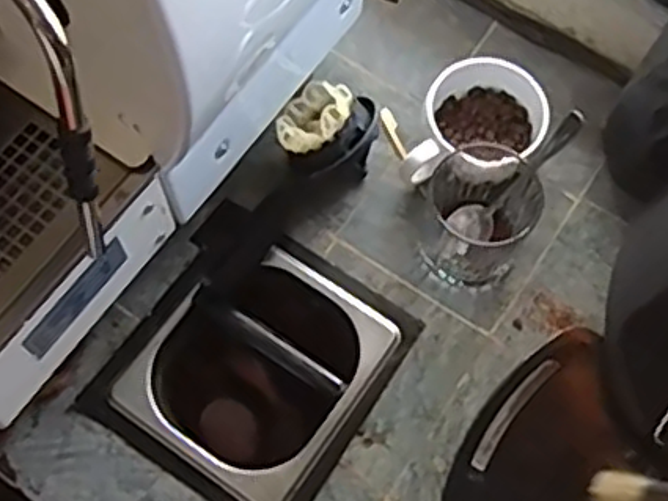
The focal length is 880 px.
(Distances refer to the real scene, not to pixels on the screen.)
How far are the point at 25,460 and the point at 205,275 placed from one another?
0.189 metres

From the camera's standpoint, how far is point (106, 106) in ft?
1.766

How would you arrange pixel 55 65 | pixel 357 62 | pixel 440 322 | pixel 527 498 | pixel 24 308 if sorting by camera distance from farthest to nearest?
1. pixel 357 62
2. pixel 440 322
3. pixel 527 498
4. pixel 24 308
5. pixel 55 65

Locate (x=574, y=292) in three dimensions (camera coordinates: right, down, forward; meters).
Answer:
(0.196, 0.035, 0.711)

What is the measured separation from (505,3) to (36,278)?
0.515 m

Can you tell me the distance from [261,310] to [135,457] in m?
0.149

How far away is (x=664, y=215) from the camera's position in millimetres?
630

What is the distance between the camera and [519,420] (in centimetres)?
65.7

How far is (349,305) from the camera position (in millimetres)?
696

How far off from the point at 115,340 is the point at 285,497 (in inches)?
7.10

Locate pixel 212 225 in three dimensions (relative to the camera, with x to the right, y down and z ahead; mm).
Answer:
(-102, -21, 742)

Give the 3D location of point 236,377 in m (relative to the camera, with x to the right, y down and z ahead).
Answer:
(-0.080, 0.105, 0.722)

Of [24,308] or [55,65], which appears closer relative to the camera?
[55,65]

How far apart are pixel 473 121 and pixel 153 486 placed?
398 mm

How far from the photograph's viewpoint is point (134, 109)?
54.1 centimetres

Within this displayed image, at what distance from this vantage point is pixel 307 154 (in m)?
0.701

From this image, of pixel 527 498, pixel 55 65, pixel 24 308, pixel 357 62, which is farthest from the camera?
pixel 357 62

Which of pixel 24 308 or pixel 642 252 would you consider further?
pixel 642 252

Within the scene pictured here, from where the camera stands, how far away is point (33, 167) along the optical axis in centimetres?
56.2

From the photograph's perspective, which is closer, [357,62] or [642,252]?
[642,252]

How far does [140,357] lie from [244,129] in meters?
0.194

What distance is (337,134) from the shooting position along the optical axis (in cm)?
68.8

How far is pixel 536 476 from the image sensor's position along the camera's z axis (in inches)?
25.04
